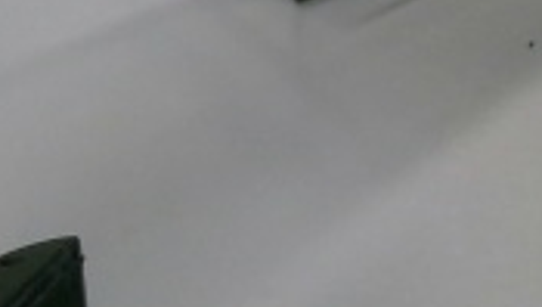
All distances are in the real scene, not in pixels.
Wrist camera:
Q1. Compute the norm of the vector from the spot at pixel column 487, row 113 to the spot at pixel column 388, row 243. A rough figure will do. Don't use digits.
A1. seven centimetres

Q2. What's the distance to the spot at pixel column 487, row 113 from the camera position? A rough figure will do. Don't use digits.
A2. twenty-four centimetres

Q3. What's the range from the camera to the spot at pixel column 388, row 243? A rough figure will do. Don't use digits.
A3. twenty centimetres

